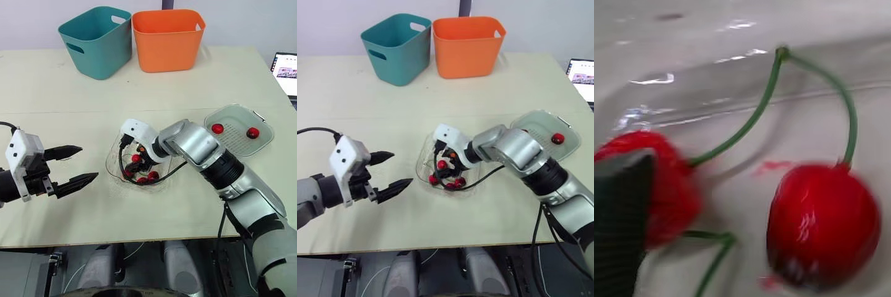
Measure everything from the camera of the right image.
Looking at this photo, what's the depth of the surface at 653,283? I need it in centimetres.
Looks like 12.2 centimetres.
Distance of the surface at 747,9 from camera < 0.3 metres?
yes
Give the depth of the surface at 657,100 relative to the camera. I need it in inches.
5.0 inches or so.
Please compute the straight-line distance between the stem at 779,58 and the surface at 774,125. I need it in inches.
Approximately 0.8 inches.
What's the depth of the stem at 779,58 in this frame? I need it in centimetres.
It's 12.3 centimetres away.
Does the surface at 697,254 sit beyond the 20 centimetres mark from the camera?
no
